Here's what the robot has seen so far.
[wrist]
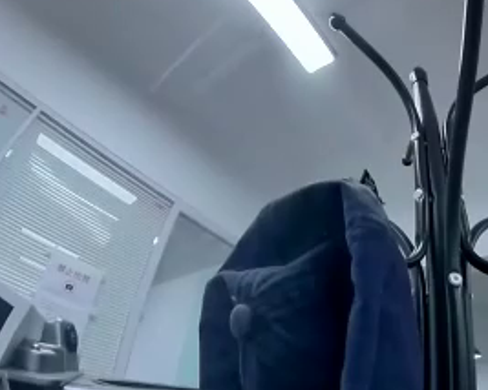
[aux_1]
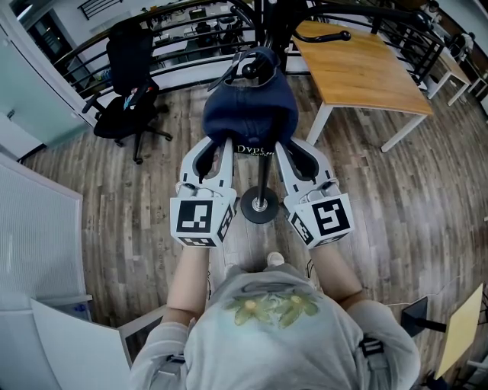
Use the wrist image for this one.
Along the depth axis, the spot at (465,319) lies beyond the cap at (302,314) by 0.030 metres.
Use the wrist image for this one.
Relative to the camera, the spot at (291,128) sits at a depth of 2.450 metres.
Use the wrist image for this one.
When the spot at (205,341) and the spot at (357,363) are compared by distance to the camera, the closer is the spot at (357,363).
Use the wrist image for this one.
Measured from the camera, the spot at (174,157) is 2.221 metres away.
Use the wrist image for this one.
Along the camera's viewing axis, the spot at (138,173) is 1.975 metres out.
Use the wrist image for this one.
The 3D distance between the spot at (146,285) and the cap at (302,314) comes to 1.812 metres.
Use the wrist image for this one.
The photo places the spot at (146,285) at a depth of 1.742 metres.
